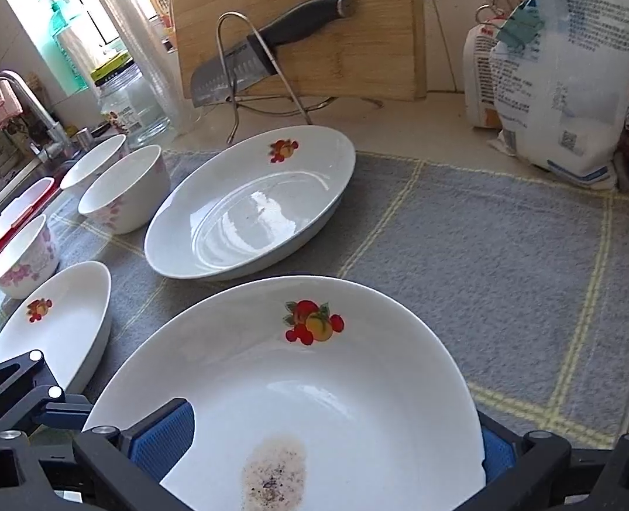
**Question:** Let me know the depth of point [432, 323]. [cm] Number only.
**Answer:** 22.0

**Question:** Let me know the depth of point [89, 290]. [cm] Number only.
**Answer:** 34.9

**Question:** Let me know the depth of the stained plate located at [315, 391]. [cm] Number only.
**Answer:** 16.1

**Question:** Let me know the depth of point [419, 231]. [cm] Number only.
**Answer:** 27.4

**Question:** Let me know the depth of point [50, 256]. [cm] Number only.
**Answer:** 43.2

